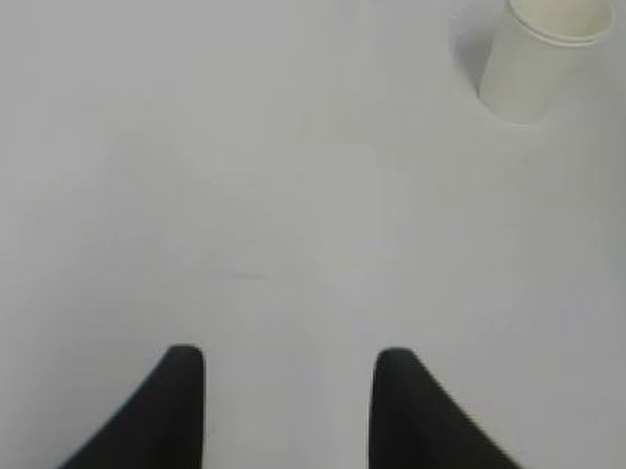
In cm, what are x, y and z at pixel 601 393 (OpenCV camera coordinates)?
(15.4, 8.5, 40.2)

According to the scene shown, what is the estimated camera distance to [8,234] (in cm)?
40.5

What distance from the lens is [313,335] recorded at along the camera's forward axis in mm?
396

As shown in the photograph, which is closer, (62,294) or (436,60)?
(62,294)

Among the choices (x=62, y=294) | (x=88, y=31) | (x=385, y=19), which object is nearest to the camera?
(x=62, y=294)

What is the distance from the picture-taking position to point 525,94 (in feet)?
1.644

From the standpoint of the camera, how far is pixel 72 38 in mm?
514

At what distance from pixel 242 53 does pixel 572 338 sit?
0.300 metres

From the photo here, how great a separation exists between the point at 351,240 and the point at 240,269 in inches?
2.82

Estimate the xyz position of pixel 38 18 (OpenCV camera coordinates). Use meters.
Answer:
(-0.204, -0.161, 0.522)

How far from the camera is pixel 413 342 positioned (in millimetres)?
403

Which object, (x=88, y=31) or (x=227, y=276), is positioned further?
(x=88, y=31)

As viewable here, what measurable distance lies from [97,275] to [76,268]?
1.3 centimetres

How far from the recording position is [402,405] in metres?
0.099

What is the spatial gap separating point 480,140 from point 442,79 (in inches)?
2.61

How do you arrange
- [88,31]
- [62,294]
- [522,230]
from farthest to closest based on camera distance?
[88,31], [522,230], [62,294]

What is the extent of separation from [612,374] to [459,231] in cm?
11.6

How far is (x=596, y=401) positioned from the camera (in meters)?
0.398

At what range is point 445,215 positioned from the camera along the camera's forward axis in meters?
0.463

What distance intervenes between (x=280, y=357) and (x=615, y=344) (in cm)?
19.1

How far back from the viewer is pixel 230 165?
0.462 m

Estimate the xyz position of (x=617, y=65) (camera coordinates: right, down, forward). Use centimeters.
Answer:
(24.5, -13.7, 58.8)

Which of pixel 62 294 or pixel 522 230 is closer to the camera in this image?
pixel 62 294
